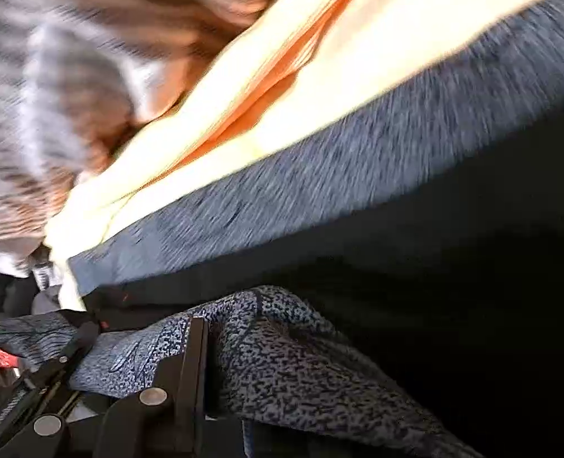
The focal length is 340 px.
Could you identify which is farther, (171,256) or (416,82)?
(171,256)

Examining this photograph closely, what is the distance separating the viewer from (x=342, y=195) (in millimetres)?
130

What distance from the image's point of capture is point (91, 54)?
4.50 inches

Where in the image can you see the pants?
(339, 365)

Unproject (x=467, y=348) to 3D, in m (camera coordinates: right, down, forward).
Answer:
(0.069, 0.041, 0.107)

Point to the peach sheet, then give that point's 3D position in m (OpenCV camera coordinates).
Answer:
[394, 2], at (0.043, -0.078, 0.097)

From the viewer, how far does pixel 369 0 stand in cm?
10.1

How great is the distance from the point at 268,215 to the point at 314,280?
1.40 inches

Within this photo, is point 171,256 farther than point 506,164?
Yes

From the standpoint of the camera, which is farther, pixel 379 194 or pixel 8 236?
pixel 8 236

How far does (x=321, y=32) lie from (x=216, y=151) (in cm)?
8.3

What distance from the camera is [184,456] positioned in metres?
0.06

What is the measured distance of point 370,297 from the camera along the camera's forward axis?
130 mm

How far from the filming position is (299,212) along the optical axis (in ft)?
0.47

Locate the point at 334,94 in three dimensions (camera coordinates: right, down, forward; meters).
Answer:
(0.022, -0.053, 0.129)

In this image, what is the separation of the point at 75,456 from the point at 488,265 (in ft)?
0.42

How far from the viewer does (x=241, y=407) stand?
0.258 ft

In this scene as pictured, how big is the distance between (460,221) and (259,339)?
76mm

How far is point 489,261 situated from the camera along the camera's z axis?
9.9cm
